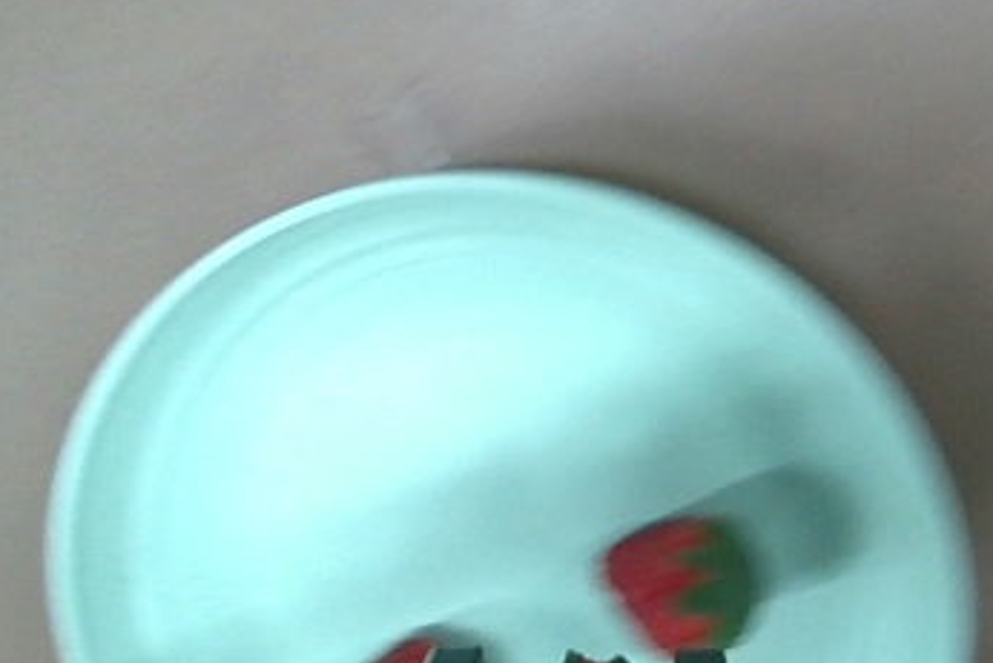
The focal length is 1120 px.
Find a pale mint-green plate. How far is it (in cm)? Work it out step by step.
Location: (388, 417)
Edge pixels: (52, 506), (953, 502)
Apparent span = √((953 − 52)² + (506 − 502)²) = 901 px
Actual span ≈ 19.1 cm
Depth = focal length × actual span / apparent span = 1120 × 19.1 / 901 = 23.7 cm
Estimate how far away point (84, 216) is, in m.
0.251
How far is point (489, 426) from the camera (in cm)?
24.9
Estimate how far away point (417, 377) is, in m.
0.248
